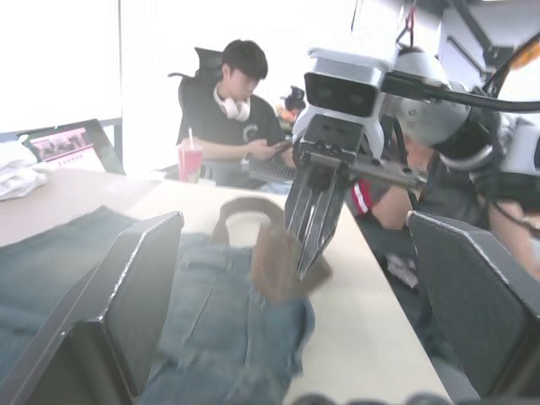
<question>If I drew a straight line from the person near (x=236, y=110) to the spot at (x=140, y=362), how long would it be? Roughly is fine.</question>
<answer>147 cm</answer>
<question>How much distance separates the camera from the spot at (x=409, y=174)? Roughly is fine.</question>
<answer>21 cm</answer>
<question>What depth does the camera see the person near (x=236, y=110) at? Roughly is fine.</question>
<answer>147 cm</answer>
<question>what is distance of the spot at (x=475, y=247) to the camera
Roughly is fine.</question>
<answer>7 cm</answer>
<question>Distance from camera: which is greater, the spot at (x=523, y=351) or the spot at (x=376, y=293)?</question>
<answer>the spot at (x=376, y=293)</answer>
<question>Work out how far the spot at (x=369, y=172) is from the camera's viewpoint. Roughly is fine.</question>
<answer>22 cm</answer>
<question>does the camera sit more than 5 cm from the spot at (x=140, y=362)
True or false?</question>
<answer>true</answer>
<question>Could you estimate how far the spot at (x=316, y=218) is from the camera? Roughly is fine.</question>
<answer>21 cm</answer>
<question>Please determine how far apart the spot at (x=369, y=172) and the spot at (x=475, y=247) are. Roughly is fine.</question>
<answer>15 cm</answer>
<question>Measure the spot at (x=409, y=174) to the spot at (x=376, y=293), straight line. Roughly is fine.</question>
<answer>22 cm</answer>
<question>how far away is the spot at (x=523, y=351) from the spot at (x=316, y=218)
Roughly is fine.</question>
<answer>15 cm</answer>
